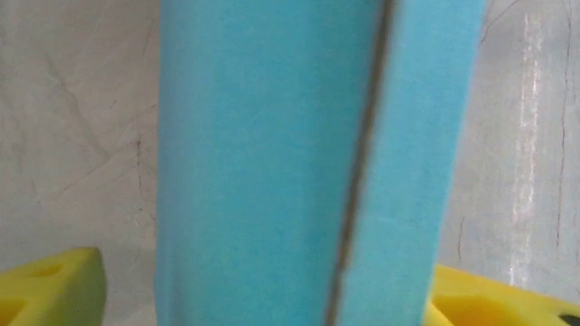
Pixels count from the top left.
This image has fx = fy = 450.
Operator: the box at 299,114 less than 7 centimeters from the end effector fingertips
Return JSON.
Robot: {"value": true}
